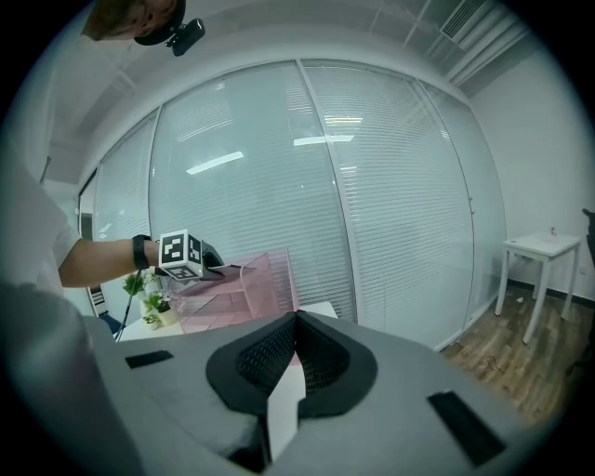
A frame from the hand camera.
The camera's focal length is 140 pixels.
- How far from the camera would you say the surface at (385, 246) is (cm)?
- 62.3 cm
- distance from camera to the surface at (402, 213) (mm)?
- 624 mm
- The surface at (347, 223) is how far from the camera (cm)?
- 61.4 cm
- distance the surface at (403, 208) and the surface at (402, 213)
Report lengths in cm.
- 2.9 cm
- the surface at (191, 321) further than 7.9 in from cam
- yes
